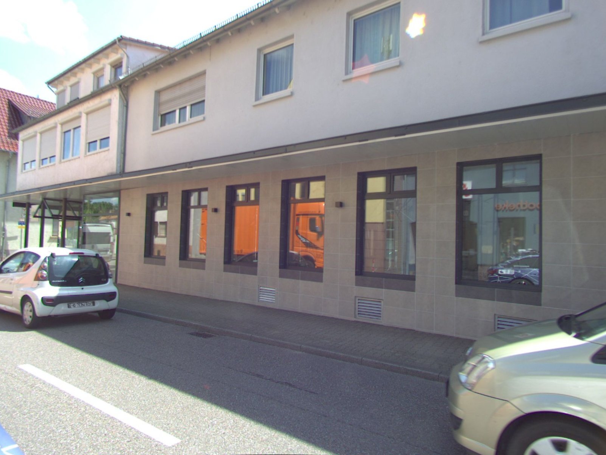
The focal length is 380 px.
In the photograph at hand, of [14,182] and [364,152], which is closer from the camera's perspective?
[364,152]

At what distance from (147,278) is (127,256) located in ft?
4.39

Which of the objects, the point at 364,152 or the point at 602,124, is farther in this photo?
the point at 364,152

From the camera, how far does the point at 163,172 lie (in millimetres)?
9180

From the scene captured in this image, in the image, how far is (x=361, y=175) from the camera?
7505 millimetres

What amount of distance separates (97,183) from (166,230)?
2548mm

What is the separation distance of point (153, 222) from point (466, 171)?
941cm

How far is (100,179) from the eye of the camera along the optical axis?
11.0m

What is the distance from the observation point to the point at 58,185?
50.1 ft

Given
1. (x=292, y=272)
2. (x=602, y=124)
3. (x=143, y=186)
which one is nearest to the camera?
(x=602, y=124)

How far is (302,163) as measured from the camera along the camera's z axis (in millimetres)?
8047

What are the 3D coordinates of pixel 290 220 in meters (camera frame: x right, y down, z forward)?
(-0.30, -0.15, 8.74)

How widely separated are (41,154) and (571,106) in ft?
63.9

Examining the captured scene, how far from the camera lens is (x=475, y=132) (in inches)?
246

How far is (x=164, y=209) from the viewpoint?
11.5 m

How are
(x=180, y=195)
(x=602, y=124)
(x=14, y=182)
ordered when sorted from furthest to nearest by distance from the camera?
(x=14, y=182)
(x=180, y=195)
(x=602, y=124)

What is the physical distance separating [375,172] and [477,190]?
187 cm

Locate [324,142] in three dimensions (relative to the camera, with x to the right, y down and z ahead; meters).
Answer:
(0.36, -1.40, 6.44)

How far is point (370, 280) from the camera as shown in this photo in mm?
7201

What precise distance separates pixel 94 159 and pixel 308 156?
9909mm

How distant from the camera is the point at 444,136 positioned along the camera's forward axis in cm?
648

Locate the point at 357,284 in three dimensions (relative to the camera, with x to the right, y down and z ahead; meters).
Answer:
(1.05, 1.06, 7.37)
